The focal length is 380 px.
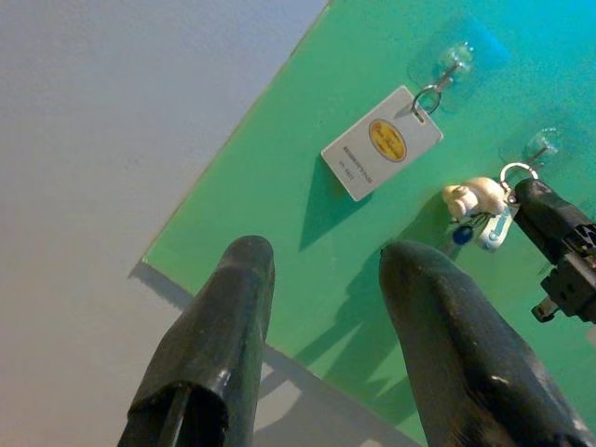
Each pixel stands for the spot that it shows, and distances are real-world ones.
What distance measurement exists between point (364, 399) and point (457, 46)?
35.3 cm

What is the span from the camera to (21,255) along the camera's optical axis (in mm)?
370

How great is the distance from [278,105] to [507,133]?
0.566 feet

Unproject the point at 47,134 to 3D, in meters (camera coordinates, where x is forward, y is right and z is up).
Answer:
(0.314, -0.212, 0.076)

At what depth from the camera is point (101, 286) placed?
38.0 centimetres

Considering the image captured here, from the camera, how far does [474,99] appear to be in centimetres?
27.1

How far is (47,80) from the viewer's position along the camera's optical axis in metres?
0.293

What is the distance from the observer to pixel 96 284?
0.380 metres

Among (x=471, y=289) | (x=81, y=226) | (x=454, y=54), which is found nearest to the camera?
(x=471, y=289)

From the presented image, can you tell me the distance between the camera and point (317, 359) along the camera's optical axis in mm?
387

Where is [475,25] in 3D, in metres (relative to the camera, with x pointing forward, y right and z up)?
(0.252, 0.117, 0.134)

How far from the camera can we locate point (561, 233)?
0.233 m

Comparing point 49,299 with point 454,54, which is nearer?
point 454,54

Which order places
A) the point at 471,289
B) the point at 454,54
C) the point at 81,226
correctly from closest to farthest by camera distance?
the point at 471,289, the point at 454,54, the point at 81,226

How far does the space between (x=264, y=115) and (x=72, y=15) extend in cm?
15.4

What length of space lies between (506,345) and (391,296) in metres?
0.033

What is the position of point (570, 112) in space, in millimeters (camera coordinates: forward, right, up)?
(275, 198, 83)

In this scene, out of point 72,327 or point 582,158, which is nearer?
point 582,158

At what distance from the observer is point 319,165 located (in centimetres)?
29.6

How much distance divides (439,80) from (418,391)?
0.801 feet

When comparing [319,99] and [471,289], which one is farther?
[319,99]

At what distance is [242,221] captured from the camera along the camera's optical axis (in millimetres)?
322

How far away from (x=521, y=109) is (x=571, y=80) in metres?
0.037
